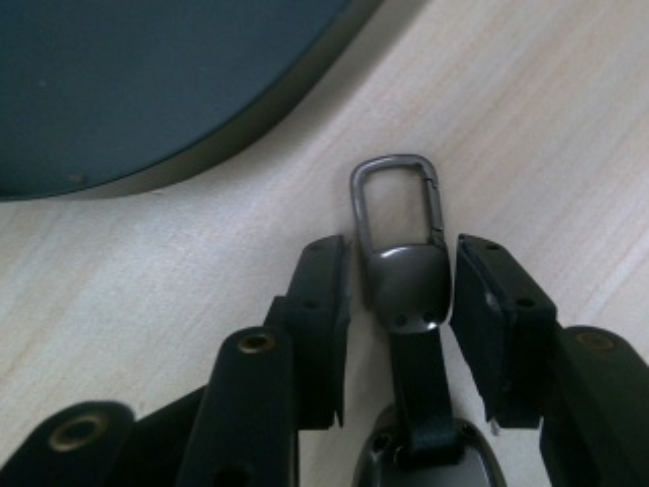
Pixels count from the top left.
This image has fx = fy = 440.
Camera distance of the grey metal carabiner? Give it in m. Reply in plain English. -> The image puts the grey metal carabiner at a depth of 0.088 meters.
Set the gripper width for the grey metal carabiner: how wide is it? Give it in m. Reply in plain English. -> The grey metal carabiner is approximately 0.018 meters in width.
